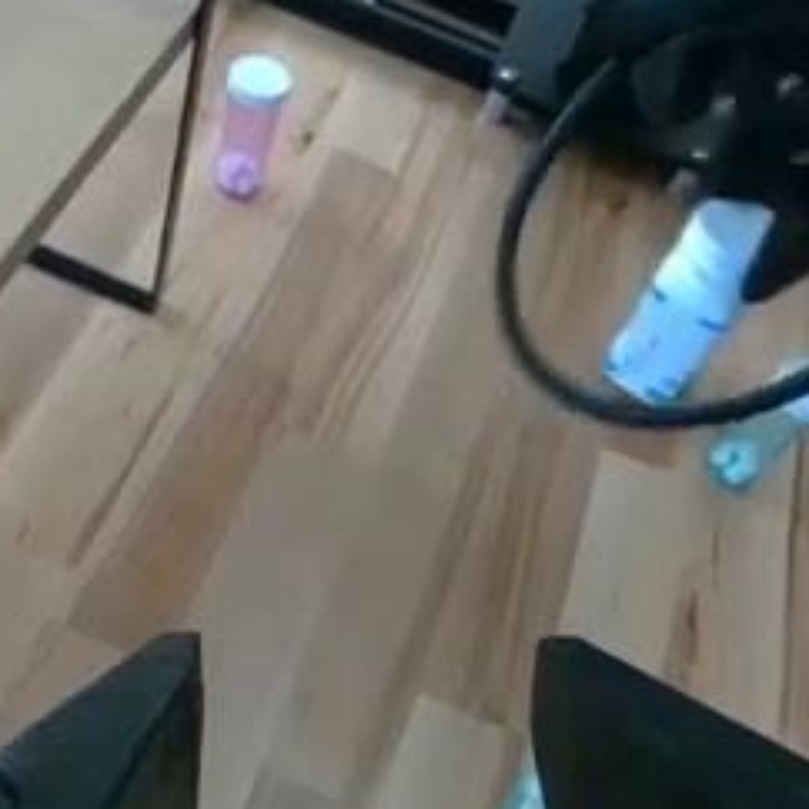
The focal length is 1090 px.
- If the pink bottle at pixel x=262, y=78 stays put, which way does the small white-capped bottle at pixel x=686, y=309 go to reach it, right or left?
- left
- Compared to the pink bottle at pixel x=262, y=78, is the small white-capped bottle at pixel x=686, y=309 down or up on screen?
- down
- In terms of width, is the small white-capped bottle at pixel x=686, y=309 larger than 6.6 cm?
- no
